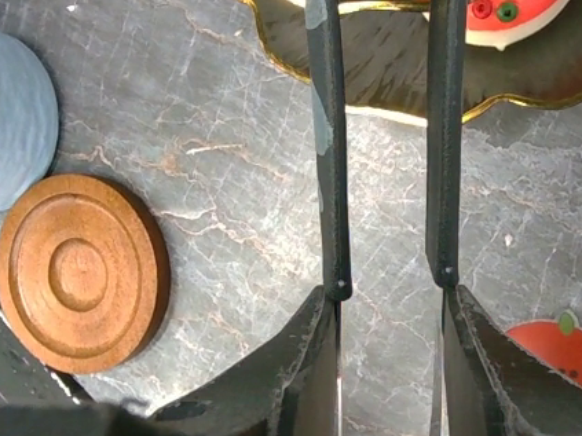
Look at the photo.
The image puts the point at column 127, row 211 at a depth of 13.0 inches.
In this image, the depth of the point at column 545, row 344 is roughly 9.7 inches.
Depth-wise, the point at column 329, row 292 exceeds the point at column 498, row 396 by 2.3 inches.
Seen from the camera, the point at column 62, row 112 lies at a depth of 14.2 inches.
Seen from the camera, the point at column 59, row 290 lies at a depth of 14.1 inches.
The point at column 143, row 231 appears at a camera distance of 12.9 inches.
